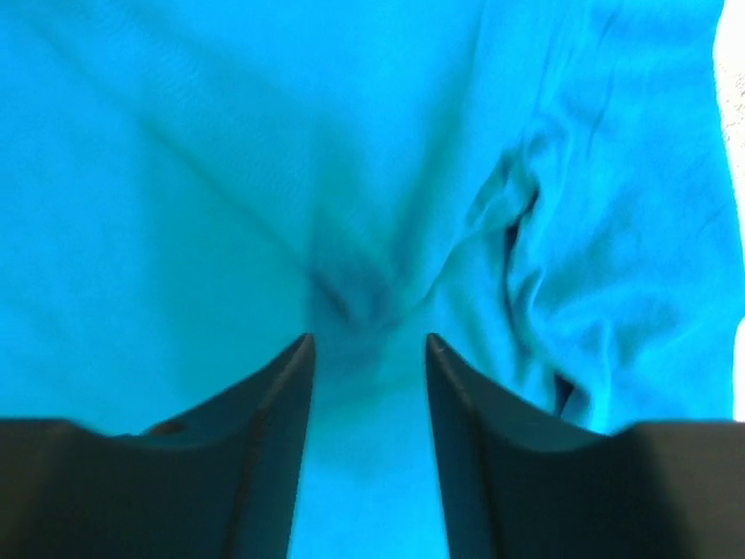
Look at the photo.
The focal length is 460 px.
### gripper pushed 20 mm where it points... still short of the teal t-shirt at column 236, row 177?
yep

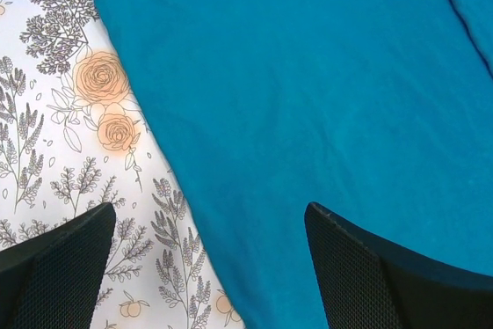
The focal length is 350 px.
### gripper pushed 300 mm where it points... still short of the teal-blue t-shirt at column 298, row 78?
nope

